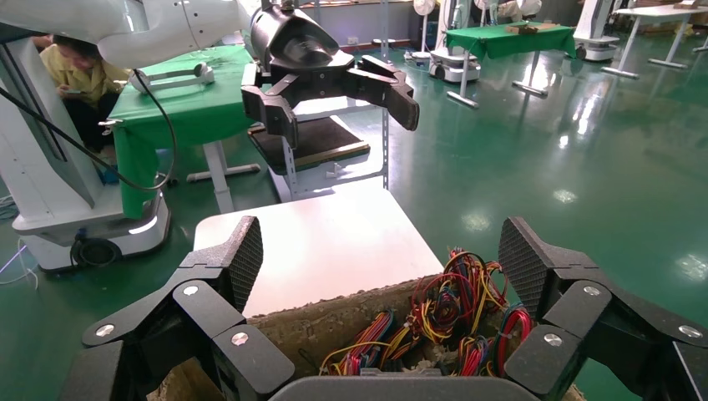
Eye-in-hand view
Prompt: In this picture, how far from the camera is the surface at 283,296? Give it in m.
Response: About 0.77 metres

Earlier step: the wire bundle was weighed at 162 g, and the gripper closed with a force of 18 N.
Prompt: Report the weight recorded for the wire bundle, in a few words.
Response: 162 g

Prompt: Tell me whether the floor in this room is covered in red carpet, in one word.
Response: No

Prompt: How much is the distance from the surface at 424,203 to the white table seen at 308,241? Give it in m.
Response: About 1.36 metres

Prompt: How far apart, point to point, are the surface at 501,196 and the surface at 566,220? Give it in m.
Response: About 0.38 metres

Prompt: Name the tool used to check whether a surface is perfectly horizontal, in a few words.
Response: A spirit level

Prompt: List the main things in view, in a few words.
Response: Robot arms, grippers, wires, box, tables, person

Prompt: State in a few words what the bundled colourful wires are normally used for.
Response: Carrying electricity or signals

